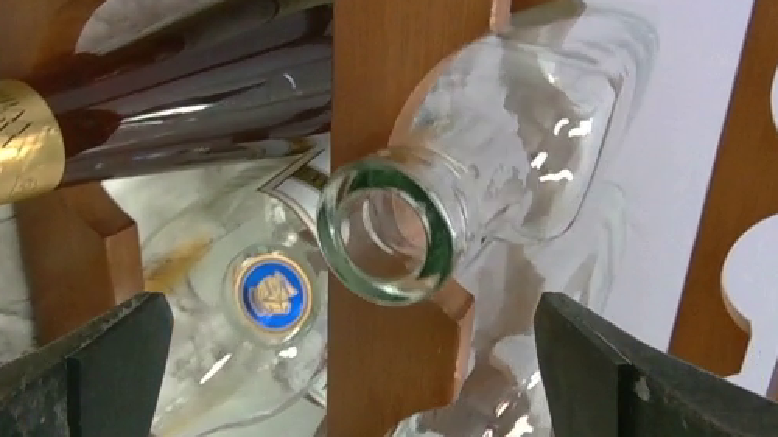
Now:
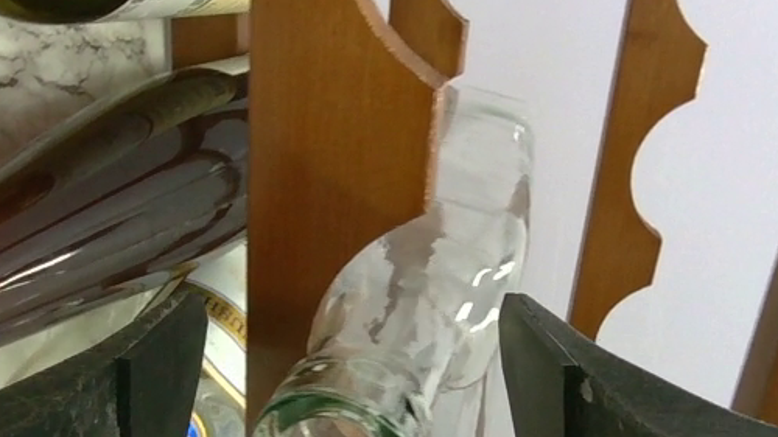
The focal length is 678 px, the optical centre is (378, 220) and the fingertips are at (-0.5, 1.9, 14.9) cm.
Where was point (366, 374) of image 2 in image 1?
[420, 162]
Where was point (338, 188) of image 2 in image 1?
[412, 8]
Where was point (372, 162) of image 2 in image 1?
out of view
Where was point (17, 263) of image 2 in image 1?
[150, 103]
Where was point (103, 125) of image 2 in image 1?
[232, 3]
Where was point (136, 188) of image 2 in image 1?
[260, 59]
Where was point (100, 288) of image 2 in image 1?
[227, 141]
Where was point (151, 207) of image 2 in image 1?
[275, 78]
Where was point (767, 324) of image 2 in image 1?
out of view
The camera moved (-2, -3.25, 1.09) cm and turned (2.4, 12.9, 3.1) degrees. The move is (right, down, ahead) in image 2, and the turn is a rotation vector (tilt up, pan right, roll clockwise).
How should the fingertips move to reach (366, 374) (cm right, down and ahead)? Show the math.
In image 1: (420, 162)
Lens distortion: small
Without the rotation = (420, 162) rotated by (-2.4, -12.9, -3.1) degrees = (264, 192)
Shift in y = 192 - 374 = -182 px
Pixels from centre = 192 - 220 = -28 px
Depth = (focal length * move down - pixels from centre * move ahead) / shift = (678 * (-3.25) - (-28) * 1.09) / (-182) = (-2203.5 - (-30.52)) / (-182) = -2172.98 / (-182) = 11.9 cm
Right of the camera = (x - centre x) * depth / focal length = (366 - 378) * 11.9 / 678 = -0.2 cm
Down from the camera = (y - centre y) * depth / focal length = (374 - 220) * 11.9 / 678 = 2.7 cm
From the fingertips = (right, down, depth) - fingertips = (-0.2, 2.7, 11.9) - (-0.5, 1.9, 14.9) = (0.3, 0.8, -3.0) cm
Between the fingers? maybe
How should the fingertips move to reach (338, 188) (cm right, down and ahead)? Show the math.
In image 1: (412, 8)
Lens distortion: small
Without the rotation = (412, 8) rotated by (-2.4, -12.9, -3.1) degrees = (248, 38)
Shift in y = 38 - 188 = -150 px
Pixels from centre = 38 - 220 = -182 px
Depth = (focal length * move down - pixels from centre * move ahead) / shift = (678 * (-3.25) - (-182) * 1.09) / (-150) = (-2203.5 - (-198.38)) / (-150) = -2005.12 / (-150) = 13.4 cm
Right of the camera = (x - centre x) * depth / focal length = (338 - 378) * 13.4 / 678 = -0.8 cm
Down from the camera = (y - centre y) * depth / focal length = (188 - 220) * 13.4 / 678 = -0.6 cm
From the fingertips = (right, down, depth) - fingertips = (-0.8, -0.6, 13.4) - (-0.5, 1.9, 14.9) = (-0.3, -2.5, -1.5) cm
Between the fingers? no
